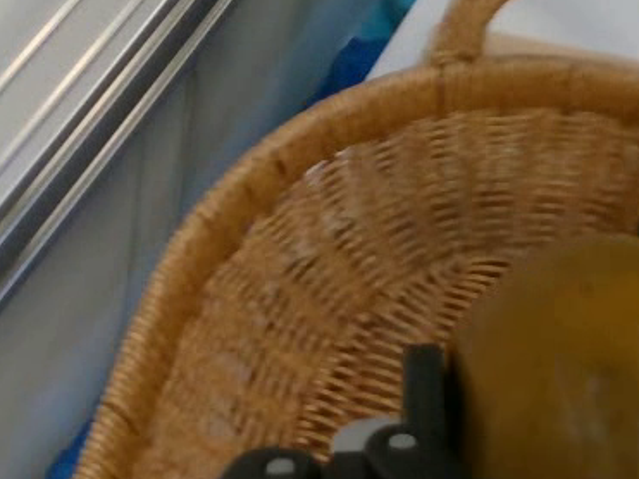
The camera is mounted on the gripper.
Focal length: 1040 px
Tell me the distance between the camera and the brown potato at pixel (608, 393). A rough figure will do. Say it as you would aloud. Fifteen centimetres
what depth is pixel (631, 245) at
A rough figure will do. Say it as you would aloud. Seventeen centimetres
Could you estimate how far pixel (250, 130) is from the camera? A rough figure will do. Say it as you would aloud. Eighty-six centimetres
